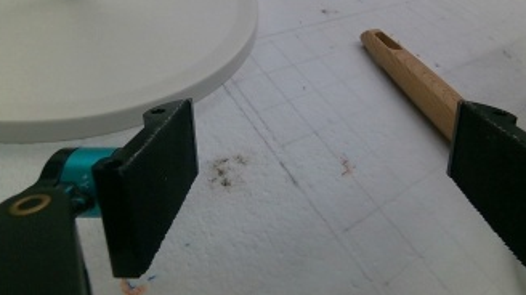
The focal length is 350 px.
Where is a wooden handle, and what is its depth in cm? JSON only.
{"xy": [433, 95], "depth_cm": 19.1}
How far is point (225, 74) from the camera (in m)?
0.187
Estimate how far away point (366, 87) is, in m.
0.210
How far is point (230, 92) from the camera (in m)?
0.185
